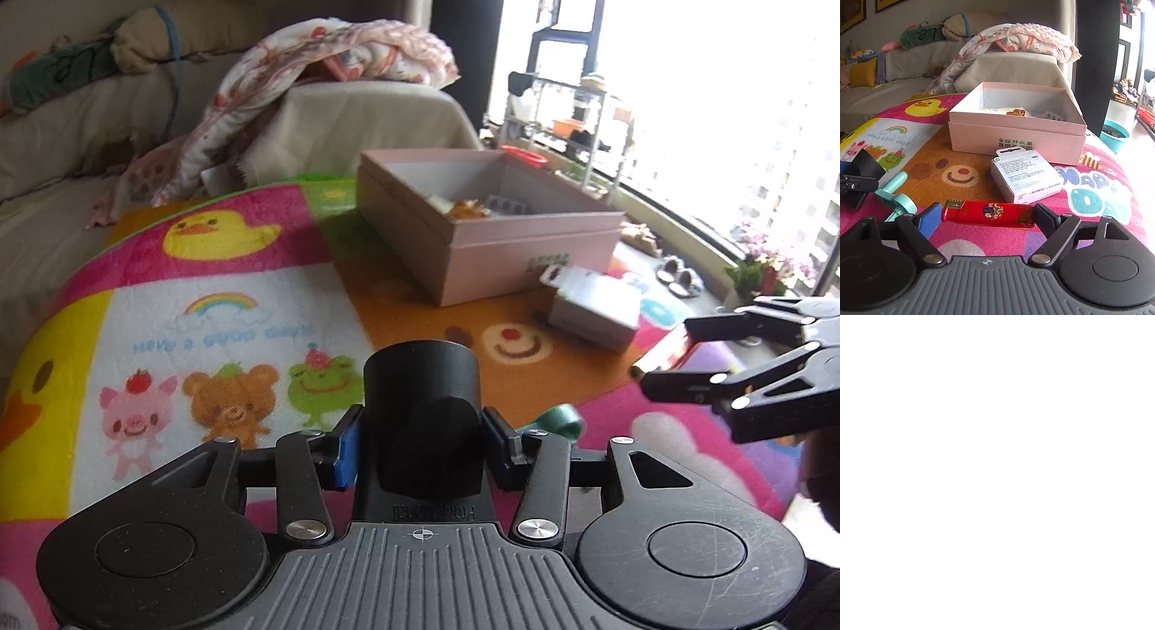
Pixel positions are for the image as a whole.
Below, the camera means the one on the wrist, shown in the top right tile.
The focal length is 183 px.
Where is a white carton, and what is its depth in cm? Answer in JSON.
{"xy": [1026, 178], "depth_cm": 20.3}
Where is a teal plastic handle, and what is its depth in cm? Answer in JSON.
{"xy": [897, 182], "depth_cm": 21.6}
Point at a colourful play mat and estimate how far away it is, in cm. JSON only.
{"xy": [1095, 193], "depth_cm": 20.8}
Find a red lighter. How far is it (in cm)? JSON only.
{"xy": [988, 213], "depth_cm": 12.9}
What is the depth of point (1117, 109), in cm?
206.4
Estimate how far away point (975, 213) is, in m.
0.129
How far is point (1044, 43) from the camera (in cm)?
46.7
